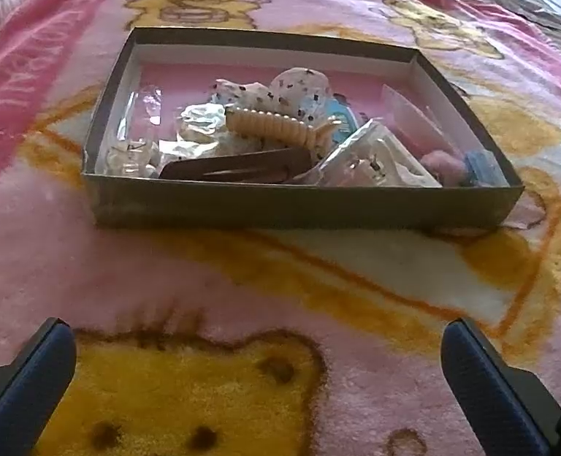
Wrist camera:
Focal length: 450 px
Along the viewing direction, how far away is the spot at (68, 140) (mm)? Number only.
322
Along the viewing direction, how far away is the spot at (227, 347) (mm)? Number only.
219
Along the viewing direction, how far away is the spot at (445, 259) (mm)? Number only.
290
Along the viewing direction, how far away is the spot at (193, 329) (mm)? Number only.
223
